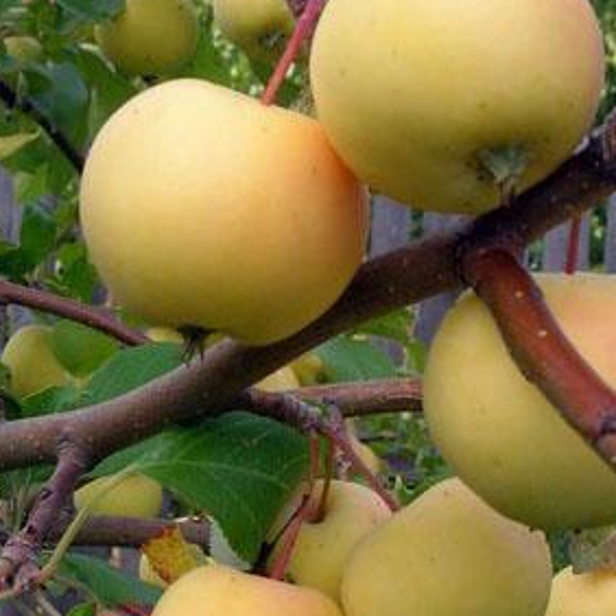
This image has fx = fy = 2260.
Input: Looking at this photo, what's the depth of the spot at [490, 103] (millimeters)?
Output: 473 mm
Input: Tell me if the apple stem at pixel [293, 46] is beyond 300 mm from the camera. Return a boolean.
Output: true
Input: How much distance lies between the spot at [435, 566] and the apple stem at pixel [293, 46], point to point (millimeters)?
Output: 137 mm
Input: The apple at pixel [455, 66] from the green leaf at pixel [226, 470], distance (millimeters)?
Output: 191 mm
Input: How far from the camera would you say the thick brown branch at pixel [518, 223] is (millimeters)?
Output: 504 mm
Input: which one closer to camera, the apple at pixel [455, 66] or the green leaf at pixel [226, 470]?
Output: the apple
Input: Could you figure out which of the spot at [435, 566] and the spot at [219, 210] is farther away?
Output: the spot at [435, 566]
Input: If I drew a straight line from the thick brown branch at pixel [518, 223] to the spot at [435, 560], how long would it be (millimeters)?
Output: 110 mm
